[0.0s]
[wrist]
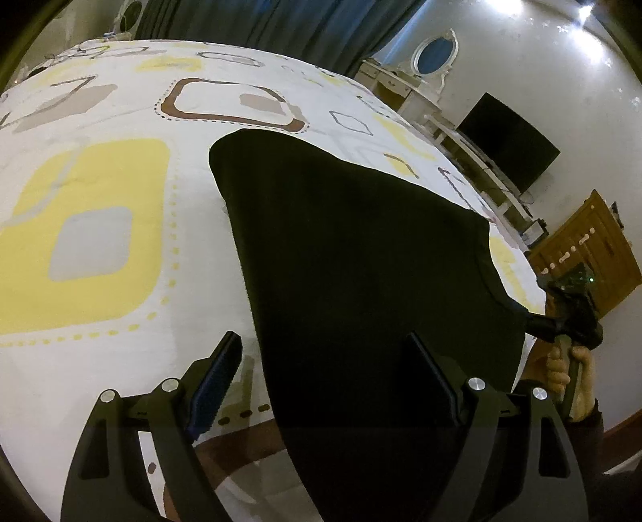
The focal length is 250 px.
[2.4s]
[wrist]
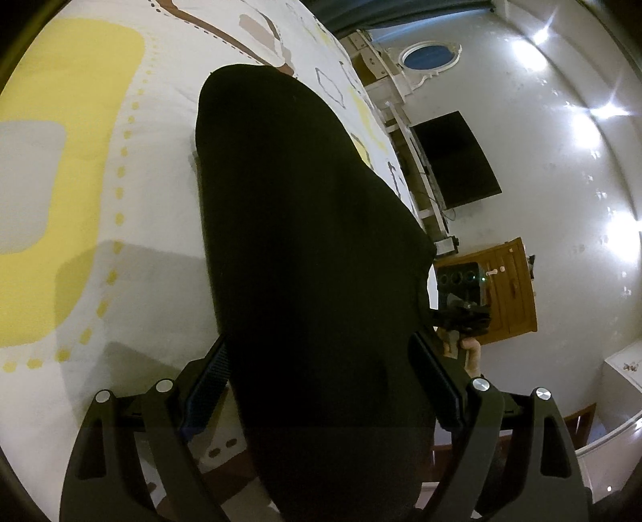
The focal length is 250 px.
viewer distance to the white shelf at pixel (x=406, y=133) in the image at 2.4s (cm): 180.8
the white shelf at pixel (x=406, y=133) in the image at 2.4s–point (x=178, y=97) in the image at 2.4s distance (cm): 215.0
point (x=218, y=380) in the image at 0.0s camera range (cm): 8.5
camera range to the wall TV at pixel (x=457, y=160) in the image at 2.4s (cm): 162.4
